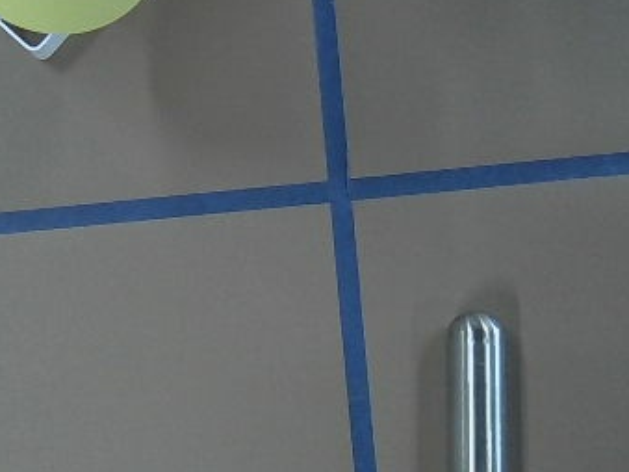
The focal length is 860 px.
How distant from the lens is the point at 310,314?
15.24 inches

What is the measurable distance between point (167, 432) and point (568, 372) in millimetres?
181

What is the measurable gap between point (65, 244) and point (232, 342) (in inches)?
3.47

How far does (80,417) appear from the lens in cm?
38.0

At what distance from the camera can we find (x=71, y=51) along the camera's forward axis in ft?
1.290

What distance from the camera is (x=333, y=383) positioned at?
38.5 centimetres

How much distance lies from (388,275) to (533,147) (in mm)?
85

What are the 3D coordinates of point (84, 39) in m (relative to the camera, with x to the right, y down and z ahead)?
(-0.105, -0.089, 0.394)

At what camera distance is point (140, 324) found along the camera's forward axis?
38.4cm

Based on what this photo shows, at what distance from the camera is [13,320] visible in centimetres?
38.2

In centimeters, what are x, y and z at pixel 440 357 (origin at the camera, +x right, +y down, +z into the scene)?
(5.6, 5.4, 38.7)

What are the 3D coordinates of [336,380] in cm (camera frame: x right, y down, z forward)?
(1.0, 6.4, 38.5)

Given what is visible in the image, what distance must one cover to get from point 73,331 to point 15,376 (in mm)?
33

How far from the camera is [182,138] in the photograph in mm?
392

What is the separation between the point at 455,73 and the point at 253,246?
118 mm

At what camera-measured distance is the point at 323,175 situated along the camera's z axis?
39.2 centimetres

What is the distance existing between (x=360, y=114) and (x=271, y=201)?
0.183 ft

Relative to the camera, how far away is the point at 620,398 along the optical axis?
0.388 metres
